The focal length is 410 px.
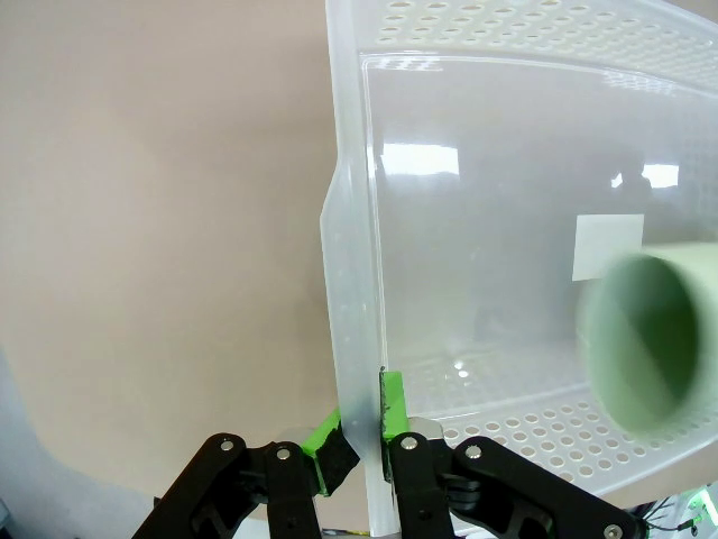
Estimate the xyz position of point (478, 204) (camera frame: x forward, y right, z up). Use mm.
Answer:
(211, 65, 38)

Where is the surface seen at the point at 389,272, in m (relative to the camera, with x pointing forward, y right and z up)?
(0.224, 0.017, 0.002)

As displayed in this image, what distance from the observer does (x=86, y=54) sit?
0.684 ft

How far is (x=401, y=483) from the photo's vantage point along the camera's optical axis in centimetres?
8.6

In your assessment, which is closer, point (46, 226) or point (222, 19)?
point (222, 19)

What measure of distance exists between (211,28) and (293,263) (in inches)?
6.01

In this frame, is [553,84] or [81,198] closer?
[553,84]

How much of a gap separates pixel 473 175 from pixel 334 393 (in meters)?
0.164

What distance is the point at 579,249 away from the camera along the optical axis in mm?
215

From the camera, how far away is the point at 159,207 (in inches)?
9.36

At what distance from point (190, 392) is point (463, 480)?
24.7 centimetres

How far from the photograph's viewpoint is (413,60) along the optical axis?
189mm

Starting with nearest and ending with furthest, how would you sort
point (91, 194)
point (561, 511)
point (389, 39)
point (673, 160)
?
point (561, 511)
point (389, 39)
point (673, 160)
point (91, 194)

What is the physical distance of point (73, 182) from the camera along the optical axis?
0.239 metres

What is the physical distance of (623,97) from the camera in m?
0.183

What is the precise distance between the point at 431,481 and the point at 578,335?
19.0cm

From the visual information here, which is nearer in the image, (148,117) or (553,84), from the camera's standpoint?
(553,84)

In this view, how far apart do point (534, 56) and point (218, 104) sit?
0.180 metres

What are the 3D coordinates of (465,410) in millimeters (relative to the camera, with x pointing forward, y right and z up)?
(244, 68, -86)

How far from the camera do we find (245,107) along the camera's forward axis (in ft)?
0.701

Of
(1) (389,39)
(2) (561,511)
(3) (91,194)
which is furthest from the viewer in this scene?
(3) (91,194)

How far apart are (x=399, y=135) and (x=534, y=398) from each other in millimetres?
180

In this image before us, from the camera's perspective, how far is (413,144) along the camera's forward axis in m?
0.203
